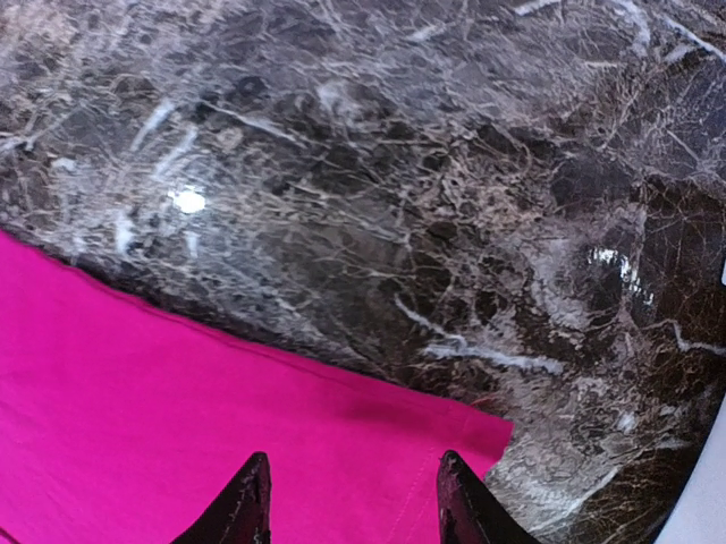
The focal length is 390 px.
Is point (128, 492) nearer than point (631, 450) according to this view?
No

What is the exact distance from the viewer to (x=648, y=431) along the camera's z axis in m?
0.110

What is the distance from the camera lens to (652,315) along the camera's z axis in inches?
4.20

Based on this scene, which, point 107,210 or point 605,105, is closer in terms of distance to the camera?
point 605,105

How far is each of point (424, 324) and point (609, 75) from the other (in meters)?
0.107

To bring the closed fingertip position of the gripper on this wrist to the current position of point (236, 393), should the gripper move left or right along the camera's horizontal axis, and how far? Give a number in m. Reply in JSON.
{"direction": "left", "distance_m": 0.040}

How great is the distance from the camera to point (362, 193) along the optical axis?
115 millimetres

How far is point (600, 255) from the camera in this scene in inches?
4.24

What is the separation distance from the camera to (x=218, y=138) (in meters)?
0.118

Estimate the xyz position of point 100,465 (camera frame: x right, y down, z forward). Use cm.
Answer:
(-11.5, 8.8, 13.7)

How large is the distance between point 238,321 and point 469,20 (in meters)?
0.125

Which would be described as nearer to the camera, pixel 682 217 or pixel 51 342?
pixel 682 217

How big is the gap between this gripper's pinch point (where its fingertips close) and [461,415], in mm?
42

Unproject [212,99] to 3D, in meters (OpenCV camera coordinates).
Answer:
(-0.048, -0.059, 0.117)

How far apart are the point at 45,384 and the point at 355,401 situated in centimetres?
14.4

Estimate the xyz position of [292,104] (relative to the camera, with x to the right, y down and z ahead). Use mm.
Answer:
(-19, -53, 115)

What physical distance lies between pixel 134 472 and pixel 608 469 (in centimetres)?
19.3

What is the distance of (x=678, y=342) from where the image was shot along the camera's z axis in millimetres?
106

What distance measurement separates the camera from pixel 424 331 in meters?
0.116

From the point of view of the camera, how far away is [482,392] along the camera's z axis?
11.6cm

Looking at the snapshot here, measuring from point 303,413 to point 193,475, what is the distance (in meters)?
0.058

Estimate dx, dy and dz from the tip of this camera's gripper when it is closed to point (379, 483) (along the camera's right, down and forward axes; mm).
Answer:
(9, 21, 28)

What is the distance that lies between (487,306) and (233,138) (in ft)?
0.317

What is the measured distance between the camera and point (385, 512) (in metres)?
0.122

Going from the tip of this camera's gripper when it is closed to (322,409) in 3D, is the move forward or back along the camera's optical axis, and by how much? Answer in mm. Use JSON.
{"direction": "forward", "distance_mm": 28}
